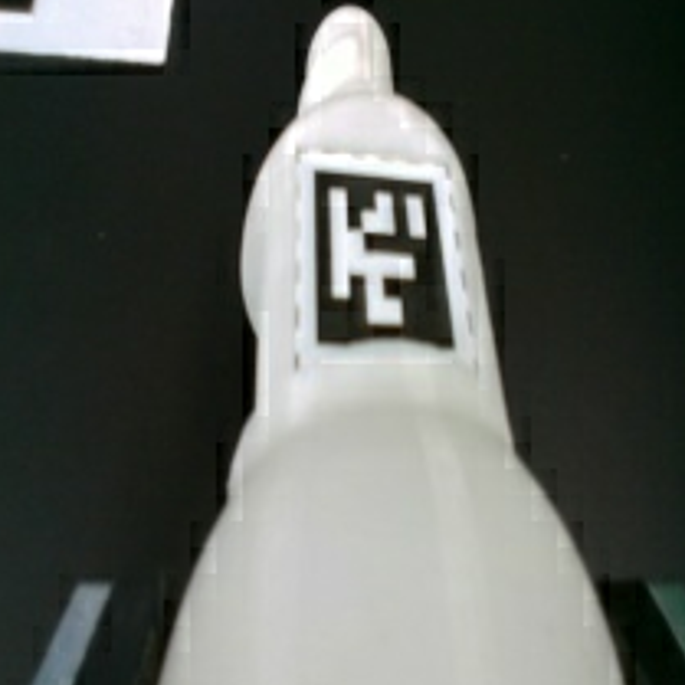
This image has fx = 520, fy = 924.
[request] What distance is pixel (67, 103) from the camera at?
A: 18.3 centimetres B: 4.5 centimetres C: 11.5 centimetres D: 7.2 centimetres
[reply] A
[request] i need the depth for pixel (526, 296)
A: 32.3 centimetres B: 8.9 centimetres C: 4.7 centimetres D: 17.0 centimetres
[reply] D
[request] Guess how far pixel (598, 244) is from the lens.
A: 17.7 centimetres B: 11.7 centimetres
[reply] A
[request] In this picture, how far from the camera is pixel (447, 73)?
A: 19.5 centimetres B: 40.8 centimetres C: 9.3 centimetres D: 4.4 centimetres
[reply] A
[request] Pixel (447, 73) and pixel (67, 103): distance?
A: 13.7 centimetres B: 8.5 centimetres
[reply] A
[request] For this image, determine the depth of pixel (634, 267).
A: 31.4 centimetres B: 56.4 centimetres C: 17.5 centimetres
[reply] C
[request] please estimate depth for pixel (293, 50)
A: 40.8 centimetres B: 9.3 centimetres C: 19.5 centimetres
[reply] C
